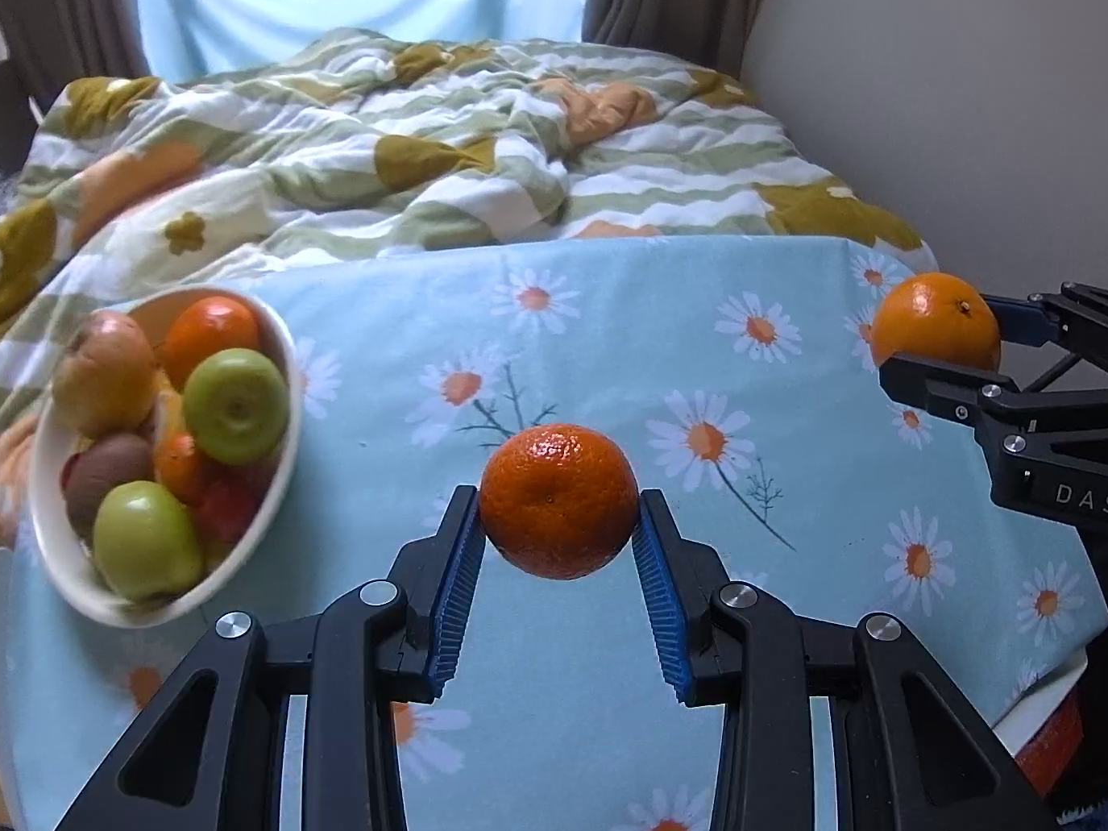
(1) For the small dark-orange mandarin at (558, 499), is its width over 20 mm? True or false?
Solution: true
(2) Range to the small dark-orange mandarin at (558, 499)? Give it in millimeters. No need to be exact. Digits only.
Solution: 101
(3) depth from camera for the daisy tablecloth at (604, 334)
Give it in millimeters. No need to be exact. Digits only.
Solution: 290
